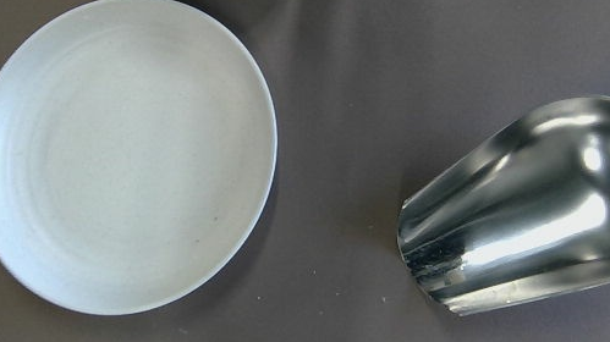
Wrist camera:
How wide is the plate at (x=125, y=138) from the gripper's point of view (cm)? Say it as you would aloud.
twenty centimetres
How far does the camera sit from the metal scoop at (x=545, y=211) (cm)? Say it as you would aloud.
thirty-one centimetres
